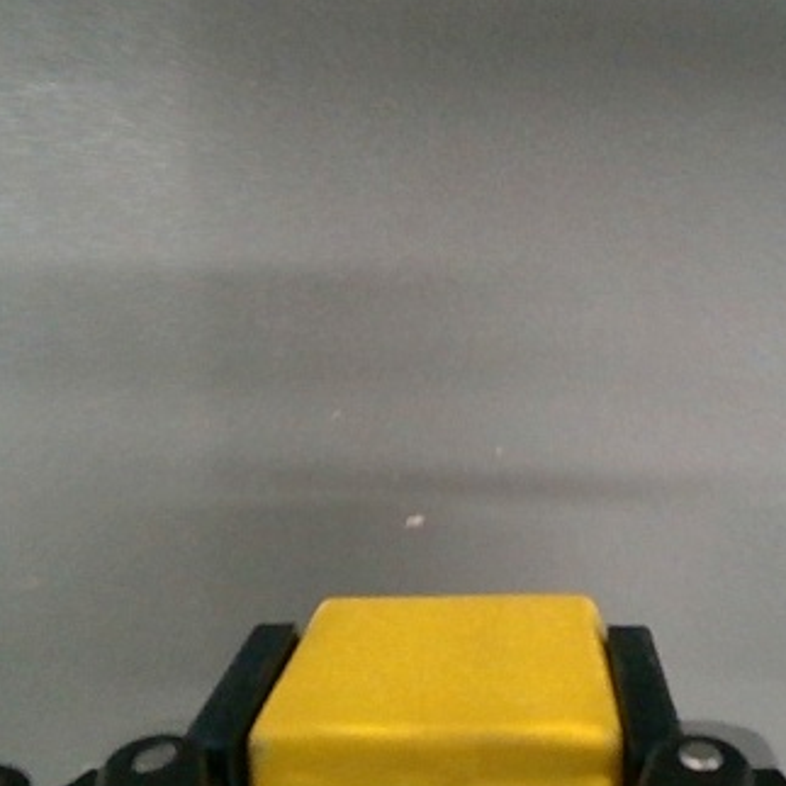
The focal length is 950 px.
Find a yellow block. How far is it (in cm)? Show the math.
Location: (434, 740)
Opposite edges: (251, 765), (619, 765)
Size in pixels = 619 - 251 = 368 px
Actual size ~ 4.5 cm
Distance from the camera = focal length * actual size / size in pixels = 950 * 4.5 / 368 = 11.6 cm
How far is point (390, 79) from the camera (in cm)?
25.2
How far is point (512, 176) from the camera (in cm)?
25.7
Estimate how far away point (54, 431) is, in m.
0.267
